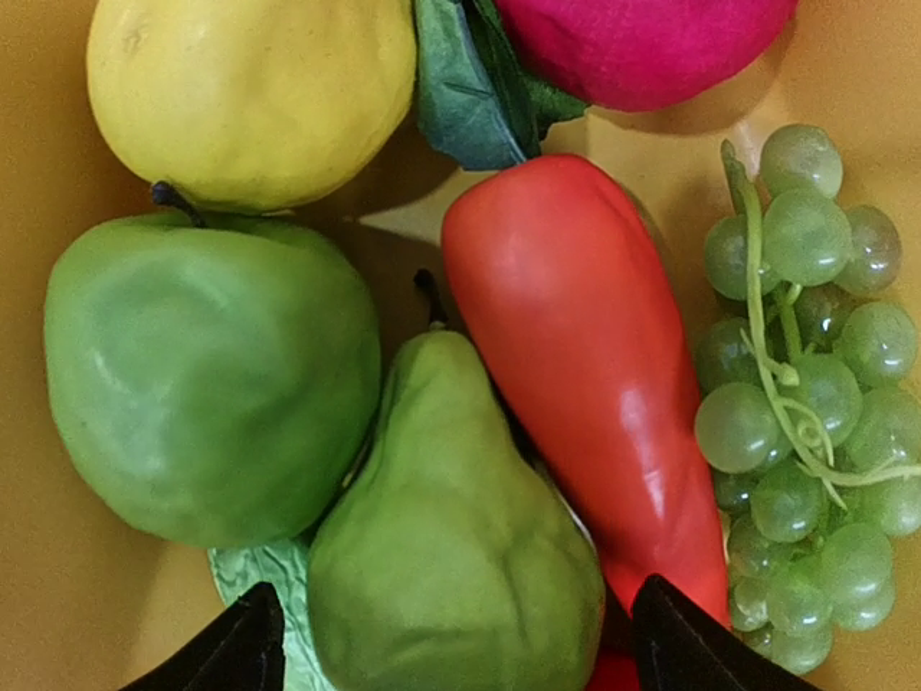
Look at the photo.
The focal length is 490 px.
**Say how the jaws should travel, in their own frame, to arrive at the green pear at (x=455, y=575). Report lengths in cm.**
Left 0.1 cm, up 2.2 cm, back 0.9 cm.

